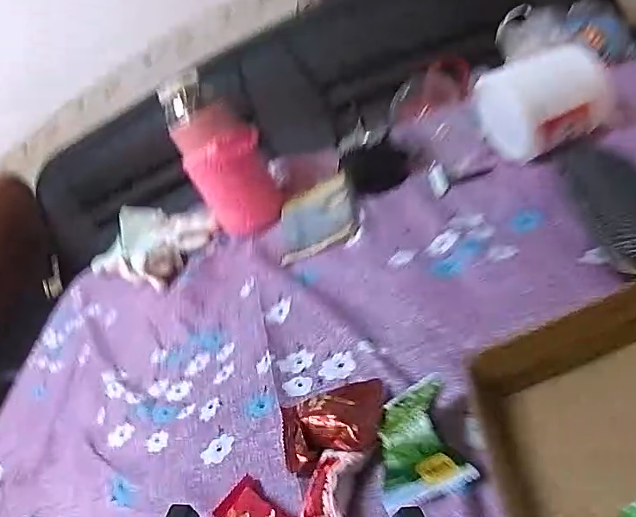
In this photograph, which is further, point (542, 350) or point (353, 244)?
point (353, 244)

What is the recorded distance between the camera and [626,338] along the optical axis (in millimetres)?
263

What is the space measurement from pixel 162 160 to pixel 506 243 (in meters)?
1.34

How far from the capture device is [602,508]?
0.20 meters

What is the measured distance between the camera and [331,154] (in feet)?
2.04

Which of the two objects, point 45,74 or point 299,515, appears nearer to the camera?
point 299,515

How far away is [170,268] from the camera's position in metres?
0.60

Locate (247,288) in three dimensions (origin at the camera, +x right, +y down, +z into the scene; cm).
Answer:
(-6.7, 2.8, 50.4)

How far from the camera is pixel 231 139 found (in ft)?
1.78

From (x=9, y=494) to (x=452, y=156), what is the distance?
54.7cm

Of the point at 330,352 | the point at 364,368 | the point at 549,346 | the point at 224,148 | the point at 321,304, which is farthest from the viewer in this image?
the point at 224,148

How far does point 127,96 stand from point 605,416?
1.76 meters

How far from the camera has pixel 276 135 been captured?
1456 mm

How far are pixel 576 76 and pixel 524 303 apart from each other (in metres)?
0.23

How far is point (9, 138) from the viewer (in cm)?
173.0

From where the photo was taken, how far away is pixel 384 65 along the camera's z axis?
1.39m

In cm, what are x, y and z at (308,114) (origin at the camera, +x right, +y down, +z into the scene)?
(-2.3, -40.0, 142.4)

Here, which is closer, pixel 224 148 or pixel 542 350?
pixel 542 350

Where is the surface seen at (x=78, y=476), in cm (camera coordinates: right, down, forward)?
(-20.5, 17.7, 38.8)

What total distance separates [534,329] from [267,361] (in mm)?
204

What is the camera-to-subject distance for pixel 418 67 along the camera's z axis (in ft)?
4.49

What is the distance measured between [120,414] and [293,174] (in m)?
0.34

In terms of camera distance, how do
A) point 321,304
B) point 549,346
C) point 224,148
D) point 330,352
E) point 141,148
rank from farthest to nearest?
point 141,148 > point 224,148 > point 321,304 > point 330,352 > point 549,346
